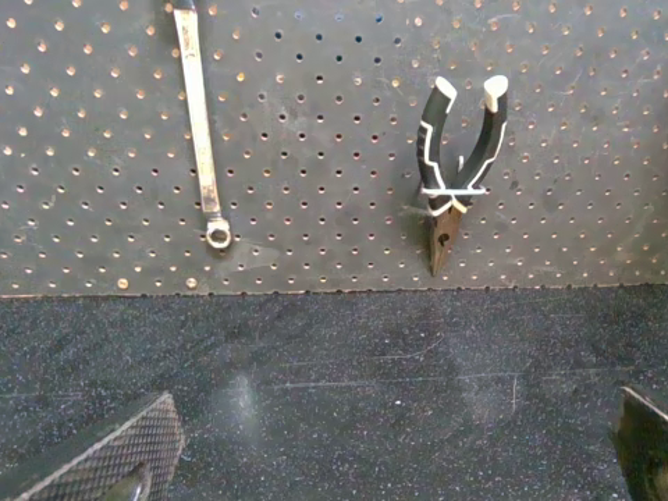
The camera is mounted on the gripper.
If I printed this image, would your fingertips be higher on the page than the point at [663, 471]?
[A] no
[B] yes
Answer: [B] yes
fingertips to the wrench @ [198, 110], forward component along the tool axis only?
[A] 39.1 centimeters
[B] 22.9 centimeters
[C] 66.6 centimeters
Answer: [B] 22.9 centimeters
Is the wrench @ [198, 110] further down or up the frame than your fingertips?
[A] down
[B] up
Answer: [B] up
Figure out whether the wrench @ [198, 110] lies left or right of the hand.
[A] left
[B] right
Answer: [A] left
